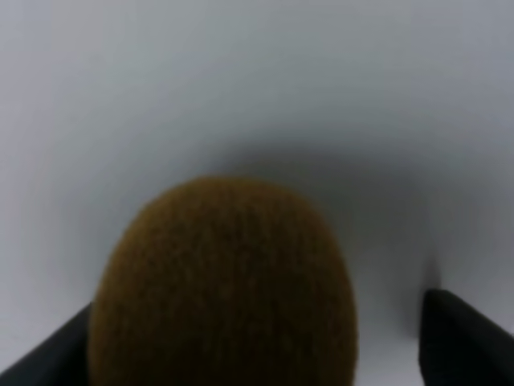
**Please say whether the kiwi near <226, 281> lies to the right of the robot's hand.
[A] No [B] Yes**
A

